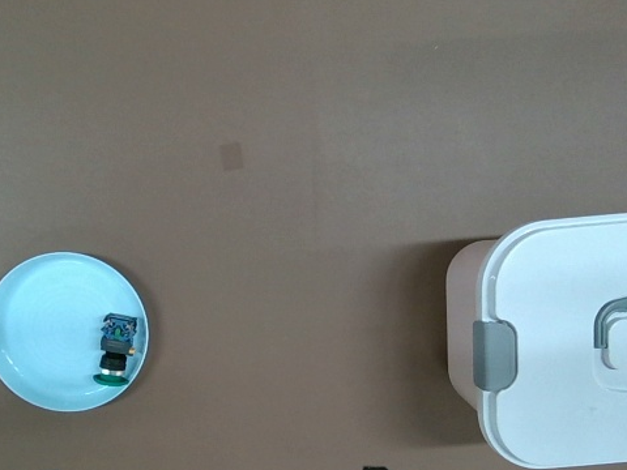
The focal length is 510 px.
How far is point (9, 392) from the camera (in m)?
0.60
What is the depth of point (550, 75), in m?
0.58
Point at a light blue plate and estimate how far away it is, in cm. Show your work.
Location: (47, 310)
Edges: (65, 252), (65, 410)
Apparent size = 410 - 252 = 158 px
True size ~ 18.3 cm
Distance from the camera = focal length * true size / apparent size = 510 * 18.3 / 158 = 59.1 cm
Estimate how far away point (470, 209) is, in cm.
59.7
